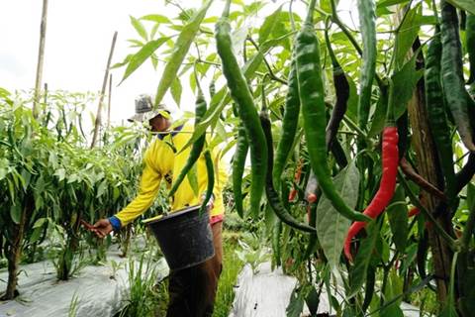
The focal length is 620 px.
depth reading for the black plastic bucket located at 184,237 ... 269 cm
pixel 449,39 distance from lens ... 142 cm
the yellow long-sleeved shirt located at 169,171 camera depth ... 340 cm
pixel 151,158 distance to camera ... 336 cm
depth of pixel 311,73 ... 137 cm
